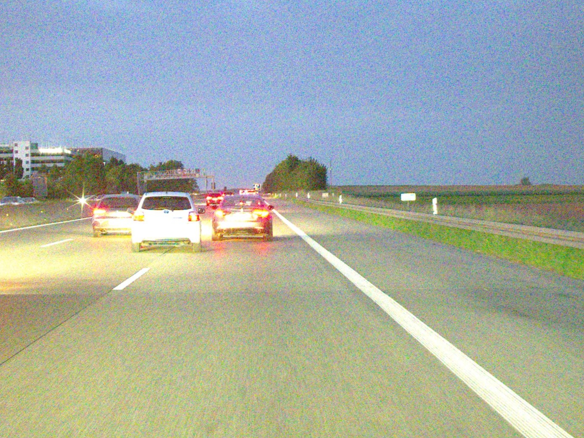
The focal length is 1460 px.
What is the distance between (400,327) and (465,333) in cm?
103

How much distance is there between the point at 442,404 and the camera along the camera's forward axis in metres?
10.4

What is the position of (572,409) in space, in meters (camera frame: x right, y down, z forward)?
(1.95, 1.31, 10.18)

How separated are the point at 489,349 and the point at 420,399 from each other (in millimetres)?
3411

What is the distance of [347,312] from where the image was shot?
18.1 meters

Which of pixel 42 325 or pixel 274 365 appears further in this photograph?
pixel 42 325

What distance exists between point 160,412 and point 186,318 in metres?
7.15

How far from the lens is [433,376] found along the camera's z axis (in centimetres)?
1200

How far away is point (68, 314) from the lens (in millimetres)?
17447

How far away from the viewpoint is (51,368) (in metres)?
12.2

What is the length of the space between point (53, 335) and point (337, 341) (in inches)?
114

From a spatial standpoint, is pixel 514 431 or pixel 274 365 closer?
pixel 514 431

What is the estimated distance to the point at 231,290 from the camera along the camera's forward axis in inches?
871

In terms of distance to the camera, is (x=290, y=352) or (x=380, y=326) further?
(x=380, y=326)

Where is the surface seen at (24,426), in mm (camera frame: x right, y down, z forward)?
(-1706, 1312, 9312)

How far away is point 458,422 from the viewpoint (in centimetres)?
967

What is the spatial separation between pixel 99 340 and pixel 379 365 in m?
3.22

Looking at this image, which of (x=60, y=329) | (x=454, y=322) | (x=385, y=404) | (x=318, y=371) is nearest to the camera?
(x=385, y=404)

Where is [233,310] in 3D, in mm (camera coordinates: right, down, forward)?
(-741, 1144, 18455)

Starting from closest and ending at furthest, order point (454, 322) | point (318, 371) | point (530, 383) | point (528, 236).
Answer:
point (530, 383)
point (318, 371)
point (454, 322)
point (528, 236)

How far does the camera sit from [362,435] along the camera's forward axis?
29.9ft

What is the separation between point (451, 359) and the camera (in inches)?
517

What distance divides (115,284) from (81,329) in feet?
24.8
